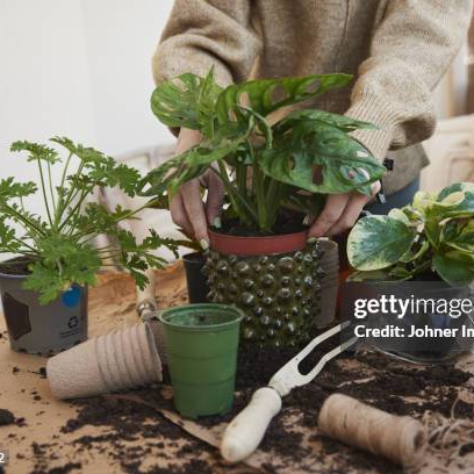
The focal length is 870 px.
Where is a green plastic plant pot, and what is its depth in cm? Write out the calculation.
Position in the image: (202, 357)
Edge pixels: (201, 303), (203, 415)
Span in the image = √((203 - 201)² + (415 - 303)²) = 112 px
Physical span ≈ 11.5 cm
Depth = focal length · physical span / span in the image = 870 · 11.5 / 112 = 89.3 cm
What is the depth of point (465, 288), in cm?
101.8
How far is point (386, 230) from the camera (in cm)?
104.4
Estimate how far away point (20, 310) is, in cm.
108.4
